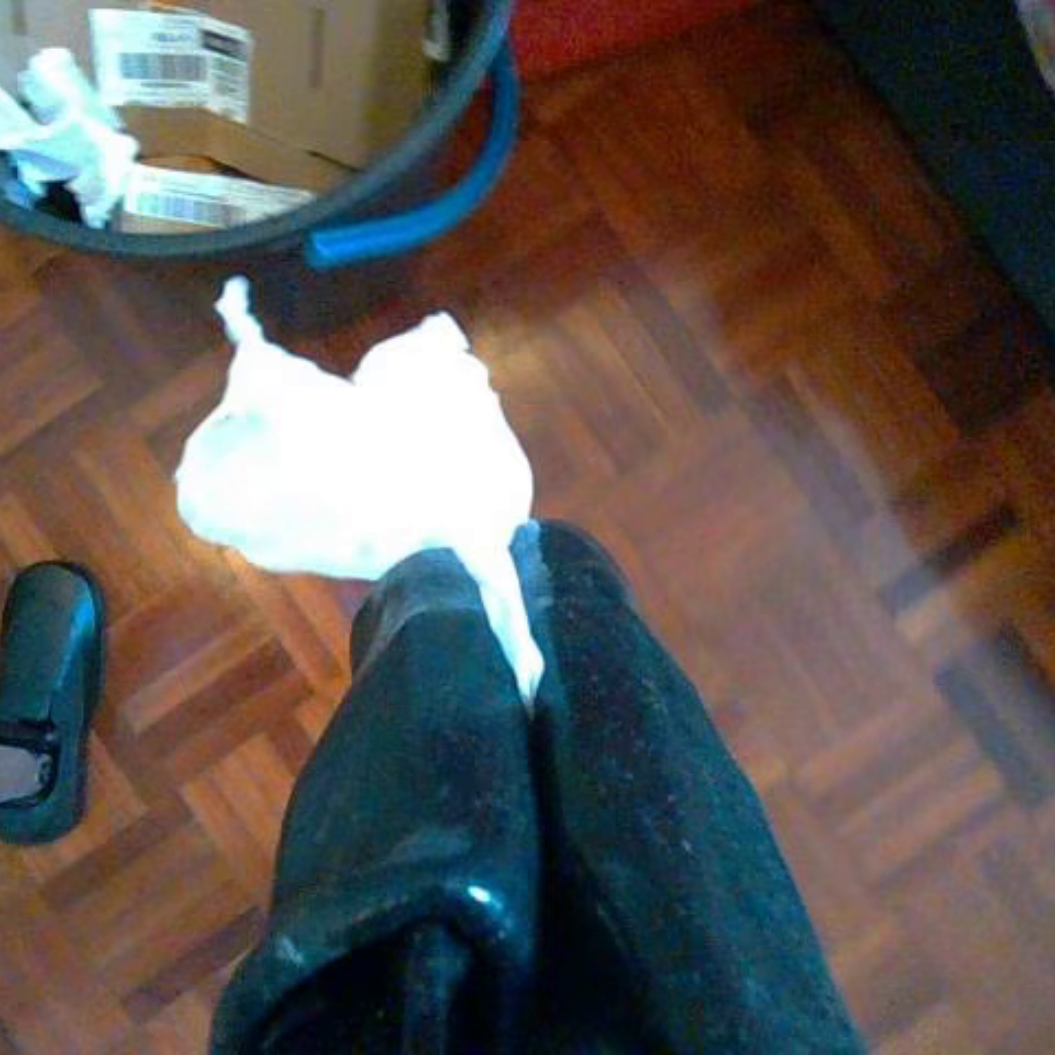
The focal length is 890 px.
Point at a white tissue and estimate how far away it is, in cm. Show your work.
Pixel: (69, 141)
Endpoints: (13, 161), (98, 98)
Size in the image = sqrt((98 - 13)^2 + (161 - 98)^2) = 106 px
Physical size ≈ 5.3 cm
Depth = focal length * physical size / size in the image = 890 * 5.3 / 106 = 44.5 cm
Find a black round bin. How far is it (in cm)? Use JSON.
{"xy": [313, 253], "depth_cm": 40.1}
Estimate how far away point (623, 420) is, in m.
0.657
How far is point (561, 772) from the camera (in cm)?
5.9
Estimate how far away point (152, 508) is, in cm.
66.2
